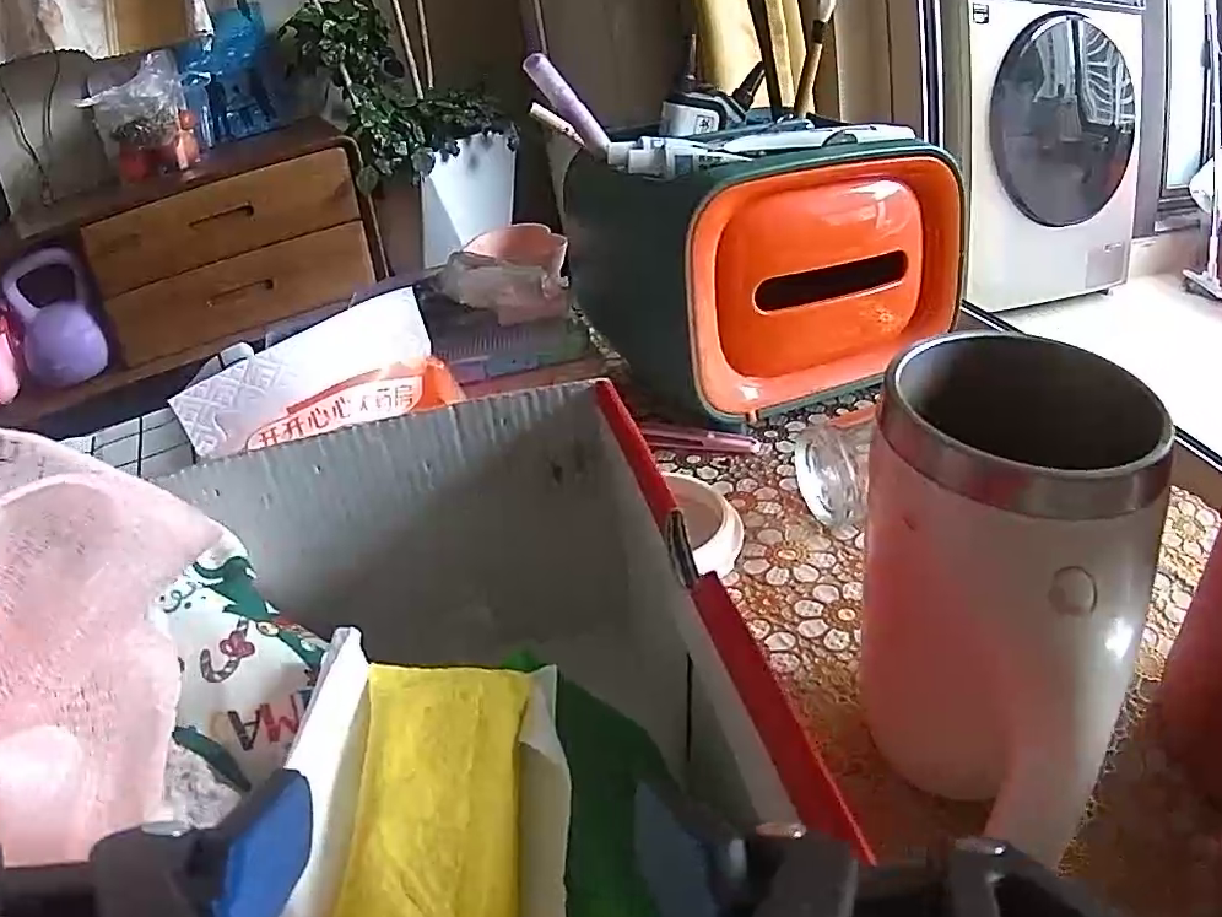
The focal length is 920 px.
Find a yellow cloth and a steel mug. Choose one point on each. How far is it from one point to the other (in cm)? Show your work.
Yellow cloth: at (431, 834), depth: about 20.4 cm
Steel mug: at (1014, 576), depth: about 19.3 cm
Offset in the image plane: about 15.1 cm
Depth offset = 20.4 - 19.3 = 1.1 cm
Straight-line distance = sqrt(offset in the image plane^2 + depth offset^2) = sqrt(15.1^2 + 1.1^2) = 15.1 cm
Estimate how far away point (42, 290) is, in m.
1.532
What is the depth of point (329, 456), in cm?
31.5
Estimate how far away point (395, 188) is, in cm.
157.1
